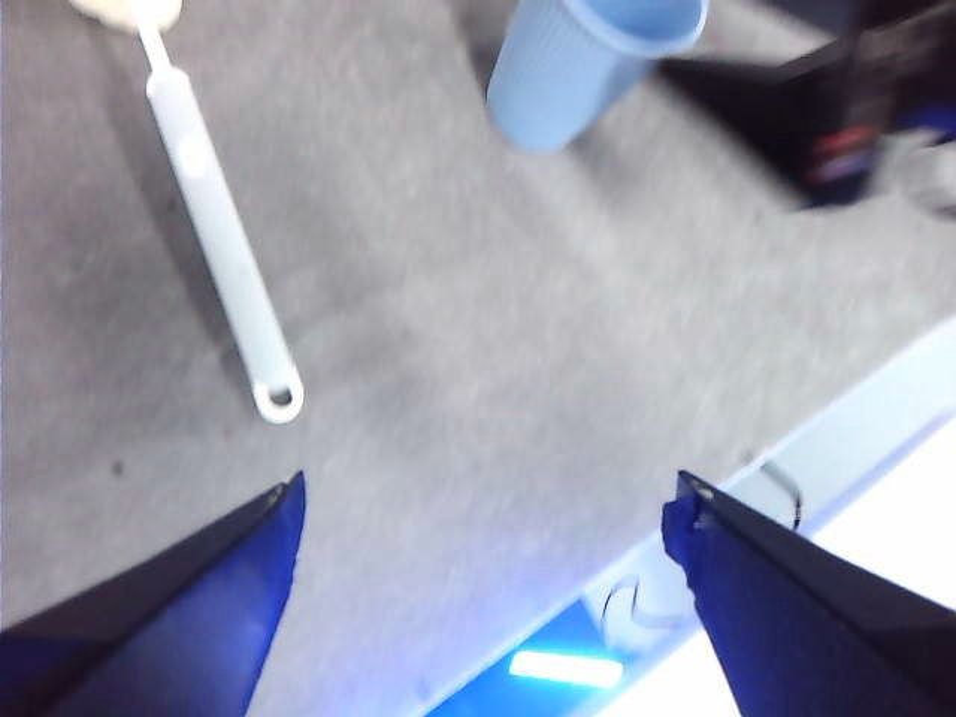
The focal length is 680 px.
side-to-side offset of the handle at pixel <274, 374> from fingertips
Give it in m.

0.095m to the left or so.

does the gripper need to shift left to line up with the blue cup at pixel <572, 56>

nope

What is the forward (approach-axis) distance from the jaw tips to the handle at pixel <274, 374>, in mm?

The handle at pixel <274, 374> is 164mm ahead.

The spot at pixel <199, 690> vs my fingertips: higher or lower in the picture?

The spot at pixel <199, 690> is lower in the picture.

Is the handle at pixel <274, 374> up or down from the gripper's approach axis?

Move down.

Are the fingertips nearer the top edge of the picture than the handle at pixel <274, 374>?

Nope.

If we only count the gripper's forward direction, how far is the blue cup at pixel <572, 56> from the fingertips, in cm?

Roughly 23.0cm ahead of the tips.

